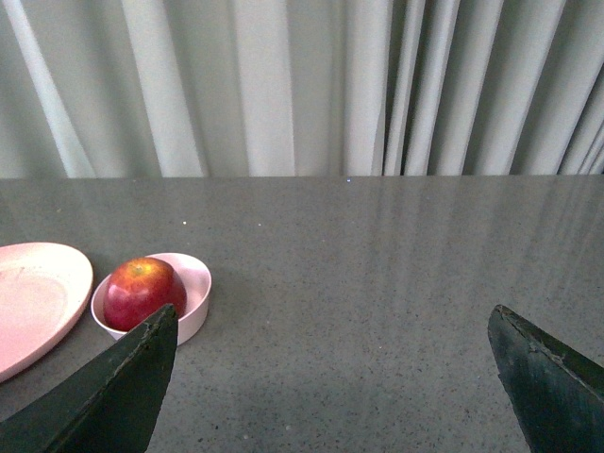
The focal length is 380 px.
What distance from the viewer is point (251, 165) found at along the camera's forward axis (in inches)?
28.00

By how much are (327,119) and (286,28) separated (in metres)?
0.160

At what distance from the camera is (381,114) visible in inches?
24.69

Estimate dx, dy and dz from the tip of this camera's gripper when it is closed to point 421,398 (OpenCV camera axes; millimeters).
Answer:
(97, 126, 230)

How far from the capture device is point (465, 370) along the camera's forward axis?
1.165ft

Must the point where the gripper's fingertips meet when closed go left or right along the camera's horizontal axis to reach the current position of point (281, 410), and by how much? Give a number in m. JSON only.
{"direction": "left", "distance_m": 0.026}

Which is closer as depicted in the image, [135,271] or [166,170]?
[135,271]

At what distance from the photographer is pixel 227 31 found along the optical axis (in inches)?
23.23

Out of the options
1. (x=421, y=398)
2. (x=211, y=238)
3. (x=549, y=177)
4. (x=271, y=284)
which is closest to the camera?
(x=421, y=398)

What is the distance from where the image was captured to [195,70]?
630mm

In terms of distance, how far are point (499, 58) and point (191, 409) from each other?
66.2 cm

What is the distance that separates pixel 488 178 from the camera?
722mm

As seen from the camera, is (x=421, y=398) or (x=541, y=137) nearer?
(x=421, y=398)

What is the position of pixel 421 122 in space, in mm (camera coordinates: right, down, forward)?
(205, -188, 646)

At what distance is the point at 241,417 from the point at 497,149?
2.062 feet

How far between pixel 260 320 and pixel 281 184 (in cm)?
34.3

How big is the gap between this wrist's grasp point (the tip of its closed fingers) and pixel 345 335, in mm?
306

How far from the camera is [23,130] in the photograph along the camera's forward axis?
0.680 meters

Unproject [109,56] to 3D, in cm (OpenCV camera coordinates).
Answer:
(-32.1, -29.0, 61.8)

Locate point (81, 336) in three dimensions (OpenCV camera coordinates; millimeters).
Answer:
(-230, 110, 389)

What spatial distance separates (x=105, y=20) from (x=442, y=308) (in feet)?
2.138

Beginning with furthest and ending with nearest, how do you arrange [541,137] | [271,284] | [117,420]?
1. [541,137]
2. [271,284]
3. [117,420]

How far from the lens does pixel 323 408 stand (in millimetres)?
325

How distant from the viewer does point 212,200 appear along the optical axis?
642mm

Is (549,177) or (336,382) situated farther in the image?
(549,177)

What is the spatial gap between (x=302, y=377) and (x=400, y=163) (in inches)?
18.89

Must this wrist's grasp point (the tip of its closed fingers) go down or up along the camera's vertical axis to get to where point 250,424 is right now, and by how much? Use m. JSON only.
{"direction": "down", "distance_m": 0.139}
